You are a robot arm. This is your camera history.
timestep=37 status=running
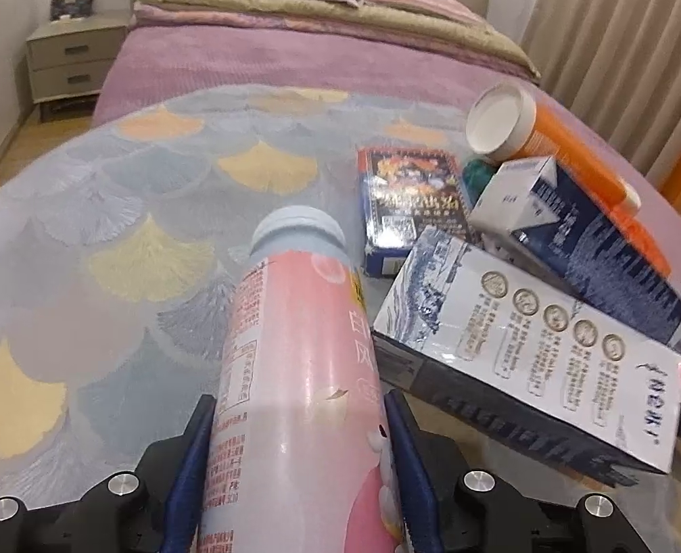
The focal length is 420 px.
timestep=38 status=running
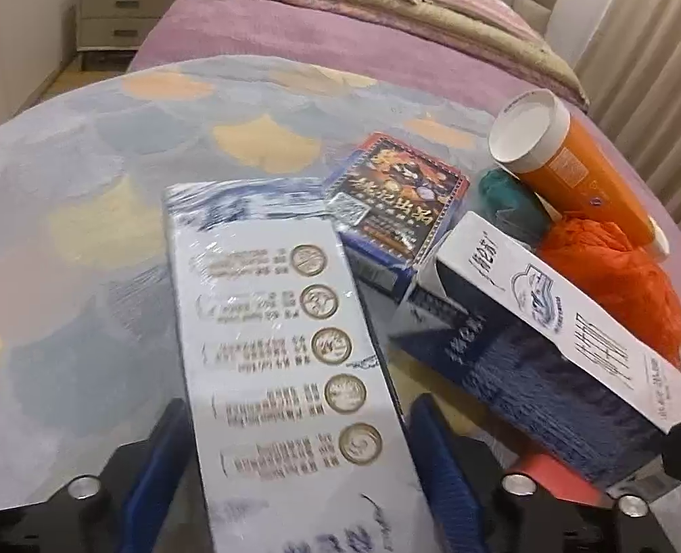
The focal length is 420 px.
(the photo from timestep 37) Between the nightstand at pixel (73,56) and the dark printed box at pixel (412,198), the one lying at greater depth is the nightstand.
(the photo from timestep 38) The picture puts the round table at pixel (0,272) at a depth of 0.13m.
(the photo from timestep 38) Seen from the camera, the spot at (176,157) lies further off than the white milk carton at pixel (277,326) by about 0.08m.
